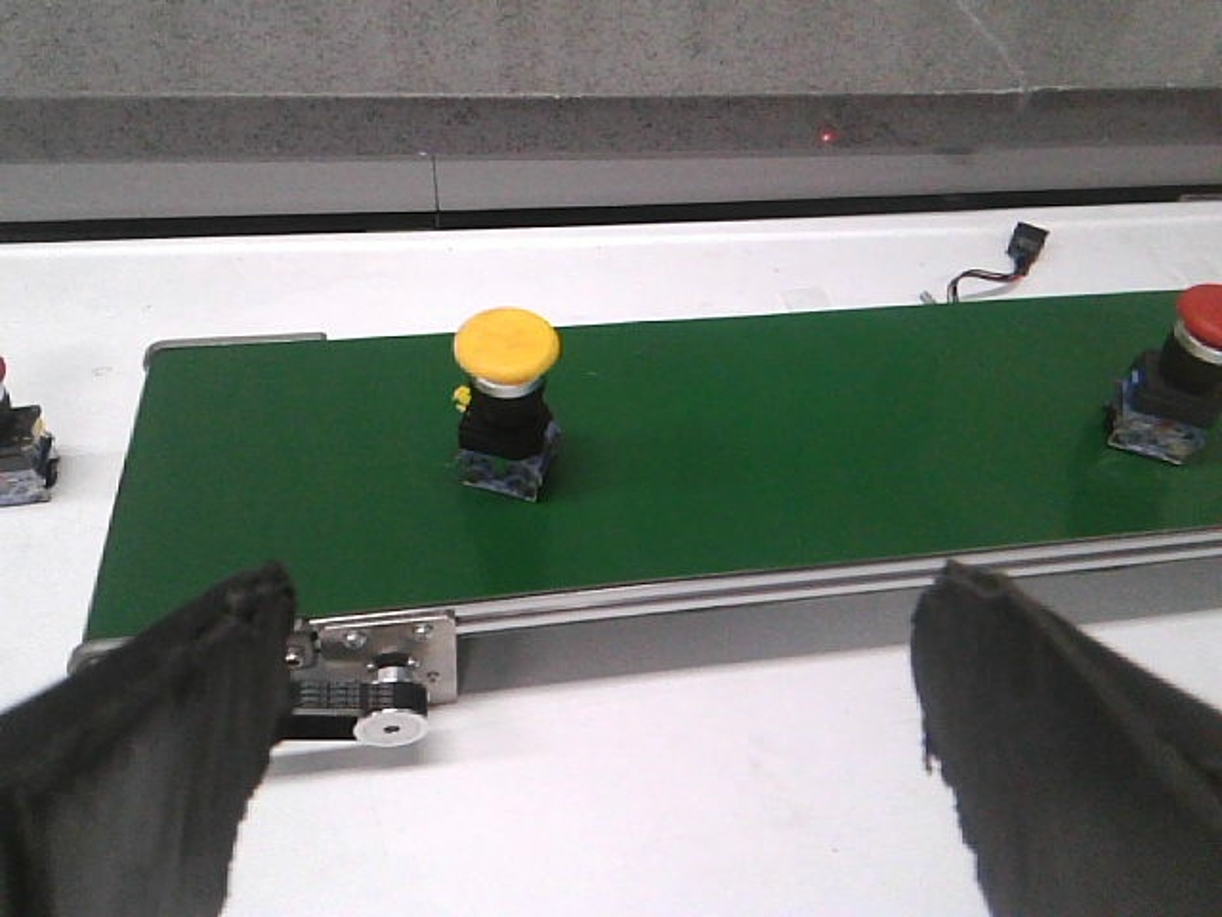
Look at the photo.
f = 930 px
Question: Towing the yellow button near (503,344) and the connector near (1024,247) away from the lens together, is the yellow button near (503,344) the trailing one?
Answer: Yes.

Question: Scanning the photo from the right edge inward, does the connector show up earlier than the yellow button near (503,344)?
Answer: Yes.

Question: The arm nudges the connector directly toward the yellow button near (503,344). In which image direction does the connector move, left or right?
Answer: Left.

